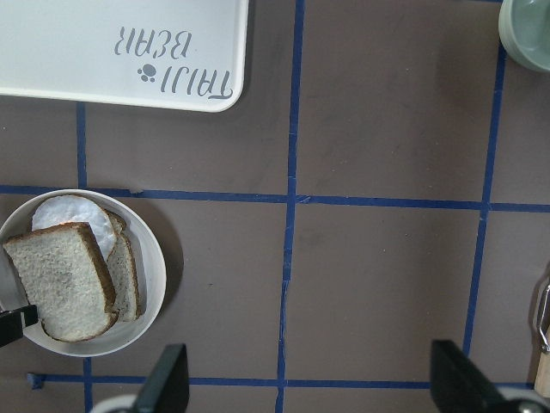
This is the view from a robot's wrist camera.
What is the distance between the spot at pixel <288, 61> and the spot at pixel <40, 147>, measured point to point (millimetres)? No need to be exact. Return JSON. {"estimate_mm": 300}
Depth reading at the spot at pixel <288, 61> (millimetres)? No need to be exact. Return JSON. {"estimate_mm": 452}
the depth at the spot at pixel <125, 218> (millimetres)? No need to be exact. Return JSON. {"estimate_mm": 470}
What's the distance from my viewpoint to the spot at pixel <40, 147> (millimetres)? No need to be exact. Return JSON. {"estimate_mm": 459}
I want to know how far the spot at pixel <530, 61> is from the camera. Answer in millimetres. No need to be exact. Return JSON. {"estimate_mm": 416}
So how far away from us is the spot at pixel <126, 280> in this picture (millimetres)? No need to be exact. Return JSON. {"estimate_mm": 470}
